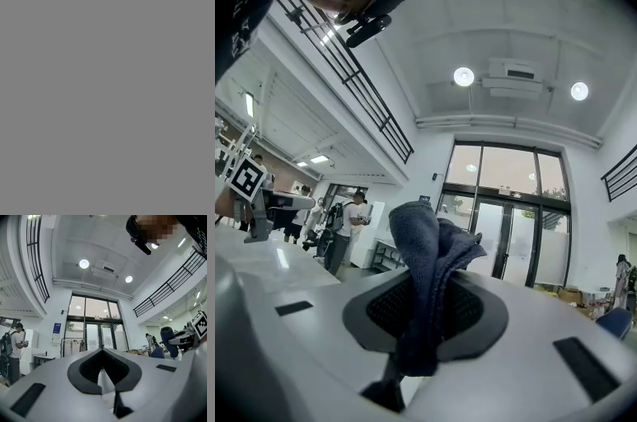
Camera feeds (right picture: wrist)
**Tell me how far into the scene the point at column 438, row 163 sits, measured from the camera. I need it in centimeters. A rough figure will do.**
about 333 cm

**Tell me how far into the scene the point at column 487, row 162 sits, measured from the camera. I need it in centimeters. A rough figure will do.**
about 313 cm

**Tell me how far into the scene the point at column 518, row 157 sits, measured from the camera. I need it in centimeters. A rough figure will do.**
about 286 cm

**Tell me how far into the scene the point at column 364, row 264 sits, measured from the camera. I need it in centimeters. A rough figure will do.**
about 256 cm

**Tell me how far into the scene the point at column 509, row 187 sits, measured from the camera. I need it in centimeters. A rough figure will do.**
about 271 cm

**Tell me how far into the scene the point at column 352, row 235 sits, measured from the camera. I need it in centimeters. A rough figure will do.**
about 289 cm

